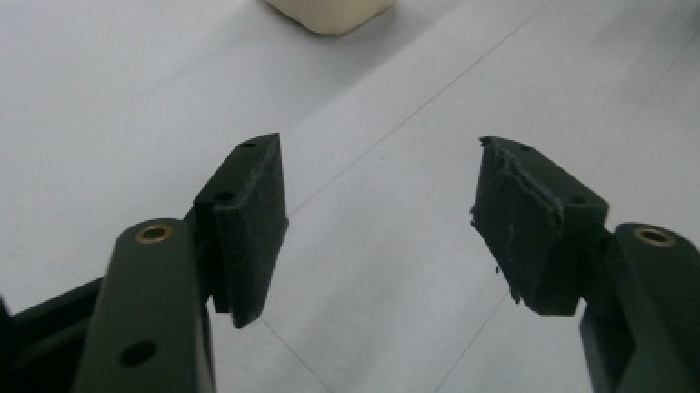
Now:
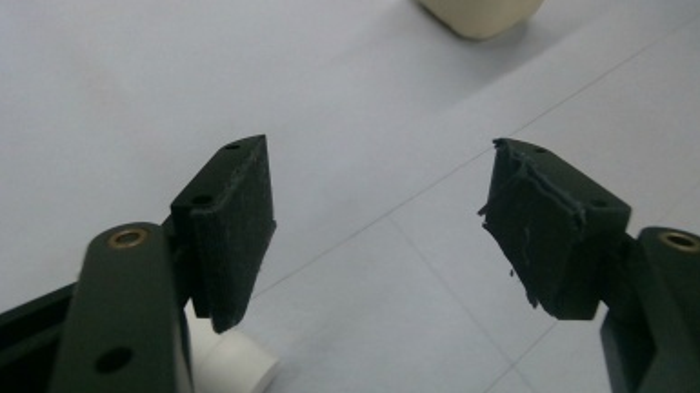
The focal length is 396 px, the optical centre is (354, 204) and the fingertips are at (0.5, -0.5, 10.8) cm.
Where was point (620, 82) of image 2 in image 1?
[505, 60]
